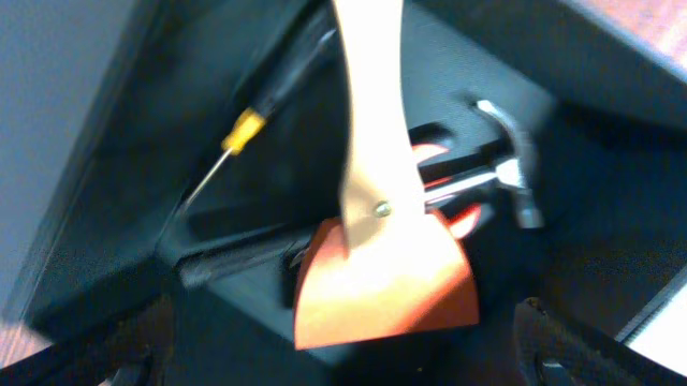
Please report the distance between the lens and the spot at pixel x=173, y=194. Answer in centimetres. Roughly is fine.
Estimated at 19 cm.
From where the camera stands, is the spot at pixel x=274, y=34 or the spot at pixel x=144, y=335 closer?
It's the spot at pixel x=144, y=335.
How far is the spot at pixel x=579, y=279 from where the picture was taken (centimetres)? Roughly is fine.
Depth: 14 cm.
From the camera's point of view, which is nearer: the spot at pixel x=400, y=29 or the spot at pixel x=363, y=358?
The spot at pixel x=400, y=29.
